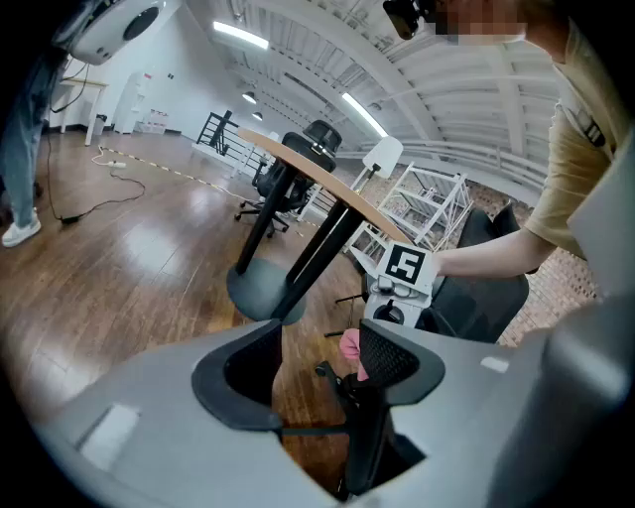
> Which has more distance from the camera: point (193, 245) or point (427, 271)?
point (193, 245)
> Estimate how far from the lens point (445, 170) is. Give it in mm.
2039
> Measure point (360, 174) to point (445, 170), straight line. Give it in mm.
2350
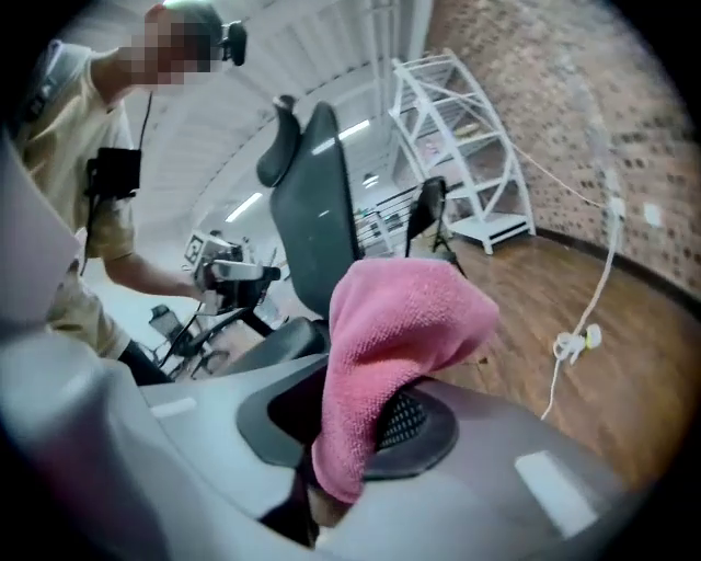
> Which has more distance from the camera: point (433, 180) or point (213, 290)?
point (433, 180)
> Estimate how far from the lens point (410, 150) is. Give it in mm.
3361
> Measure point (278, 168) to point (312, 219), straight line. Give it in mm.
247
